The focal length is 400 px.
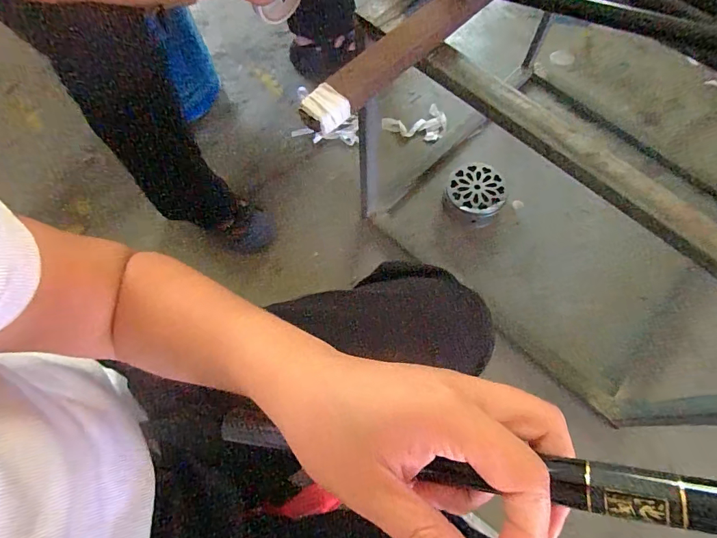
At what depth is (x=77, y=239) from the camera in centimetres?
29.1

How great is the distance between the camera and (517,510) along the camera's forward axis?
5.74 inches

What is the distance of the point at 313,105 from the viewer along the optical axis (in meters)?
0.408

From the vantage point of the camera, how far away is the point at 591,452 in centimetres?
71.3

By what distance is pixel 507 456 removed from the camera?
14.6cm

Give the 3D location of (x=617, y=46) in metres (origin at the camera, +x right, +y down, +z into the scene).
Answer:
(0.694, -0.595, 1.022)

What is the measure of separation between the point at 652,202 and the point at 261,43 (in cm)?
110.5

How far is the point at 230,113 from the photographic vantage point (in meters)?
1.081

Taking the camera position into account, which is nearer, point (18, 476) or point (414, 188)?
point (18, 476)

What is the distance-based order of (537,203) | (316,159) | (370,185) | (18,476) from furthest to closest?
(316,159) → (537,203) → (370,185) → (18,476)

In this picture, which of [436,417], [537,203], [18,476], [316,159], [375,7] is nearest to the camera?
[436,417]

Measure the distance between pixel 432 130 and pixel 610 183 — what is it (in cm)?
66.5

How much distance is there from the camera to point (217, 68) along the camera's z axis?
107.2 cm

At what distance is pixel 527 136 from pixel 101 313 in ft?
1.369

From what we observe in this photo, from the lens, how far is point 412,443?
0.503 ft

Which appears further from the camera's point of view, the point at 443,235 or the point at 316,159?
the point at 316,159

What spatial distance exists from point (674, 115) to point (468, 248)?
2.212ft

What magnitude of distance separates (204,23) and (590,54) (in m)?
1.049

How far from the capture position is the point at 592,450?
716 millimetres

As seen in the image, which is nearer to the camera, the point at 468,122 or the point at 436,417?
the point at 436,417

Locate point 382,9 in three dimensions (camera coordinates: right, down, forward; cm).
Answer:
(3.2, -32.1, 49.6)

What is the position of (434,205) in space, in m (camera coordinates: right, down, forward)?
(0.179, -0.147, 0.922)

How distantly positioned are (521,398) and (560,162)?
0.331 meters
